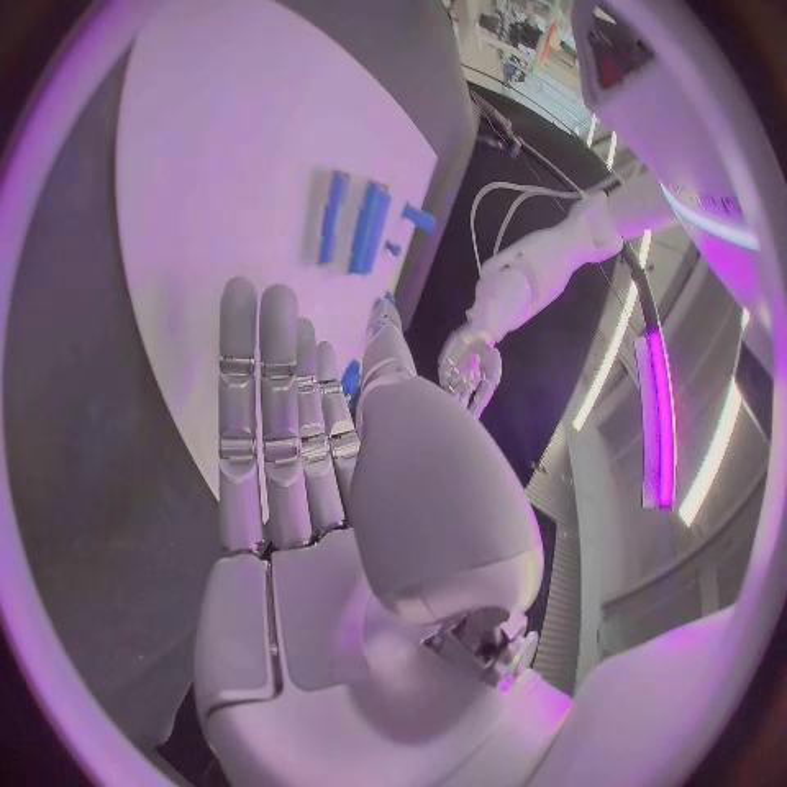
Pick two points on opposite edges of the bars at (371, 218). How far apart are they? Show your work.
Physical span: about 6.4 cm
Endpoints: (358, 272), (380, 185)
Span in the image = sqrt((380 - 358)^2 + (272 - 185)^2) = 90 px
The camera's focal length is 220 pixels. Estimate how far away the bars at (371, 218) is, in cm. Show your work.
Depth = focal length * physical span / span in the image = 220 * 6.4 / 90 = 15.6 cm
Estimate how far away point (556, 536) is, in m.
1.022
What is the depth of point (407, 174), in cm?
21.4
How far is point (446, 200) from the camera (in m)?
0.486
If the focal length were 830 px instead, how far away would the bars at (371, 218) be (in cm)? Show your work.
Depth = focal length * physical span / span in the image = 830 * 6.4 / 90 = 59.0 cm
